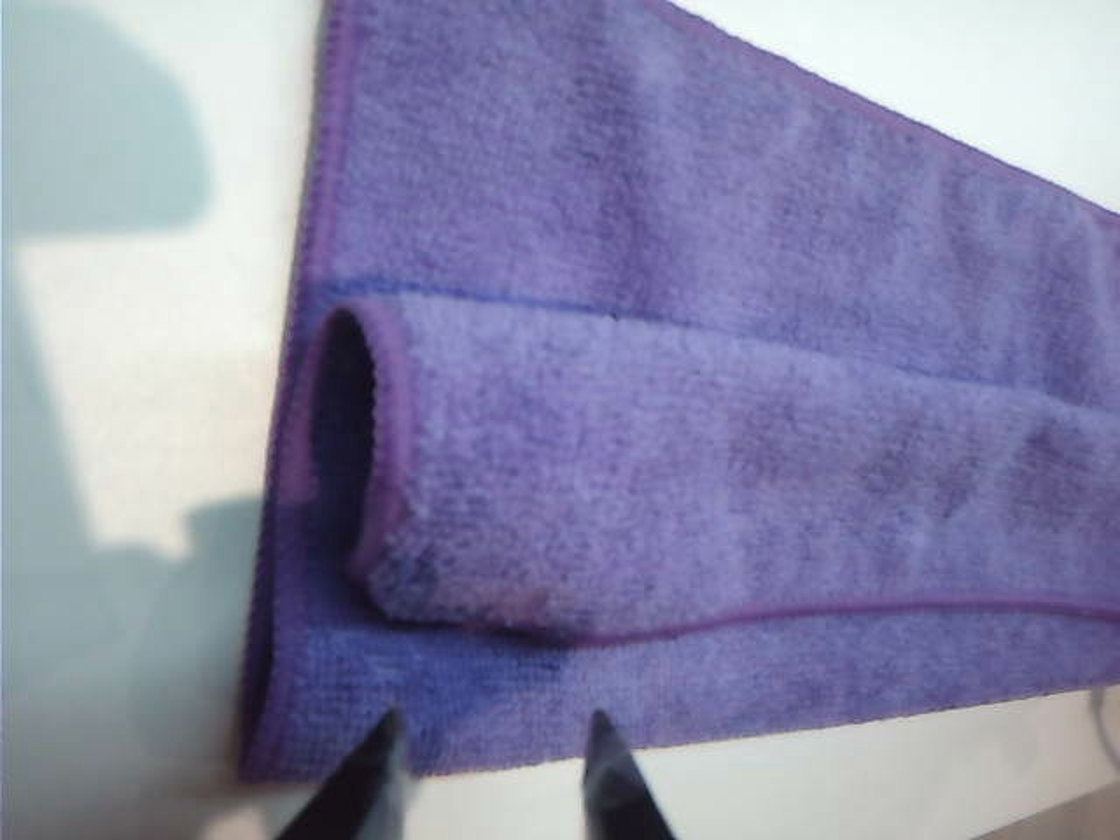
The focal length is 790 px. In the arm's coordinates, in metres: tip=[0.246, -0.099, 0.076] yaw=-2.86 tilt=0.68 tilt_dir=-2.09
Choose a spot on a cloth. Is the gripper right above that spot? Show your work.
Cloth: at (700, 436)
Where the gripper would land: (382, 629)
Error right in the picture ~ 0.053 m
Error up in the picture ~ 0.033 m
Picture right, in the arm's axes = (cos(yaw), sin(yaw)) = (cos(-2.86), sin(-2.86)) = (-0.961, -0.278)
Picture up, in the arm's axes = (-sin(yaw), cos(yaw)) = (0.278, -0.961)
Move = error right * picture right + error up * picture up = 0.053 * (-0.961, -0.278) + 0.033 * (0.278, -0.961) = (-0.042, -0.046) m
Target = tip + move = (0.246, -0.099) + (-0.042, -0.046) = (0.204, -0.145) m
Distance to move = sqrt((-0.042)**2 + (-0.046)**2) = 0.062 m
Lined up (within 0.02 m)? 0.062 >= 0.02, so no
